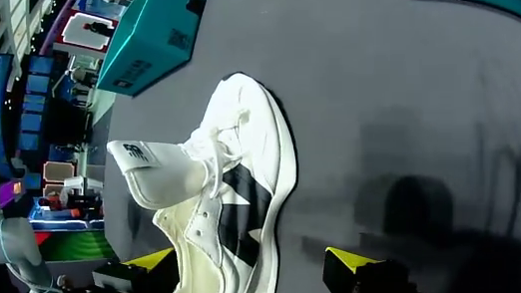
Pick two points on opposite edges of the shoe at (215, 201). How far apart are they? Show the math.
Actual size ~ 15.4 cm
Edges: (155, 223), (296, 172)
Apparent size = sqrt((296 - 155)**2 + (223 - 172)**2) = 150 px
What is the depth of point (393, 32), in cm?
15.1
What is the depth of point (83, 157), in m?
5.133
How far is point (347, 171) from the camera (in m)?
0.192
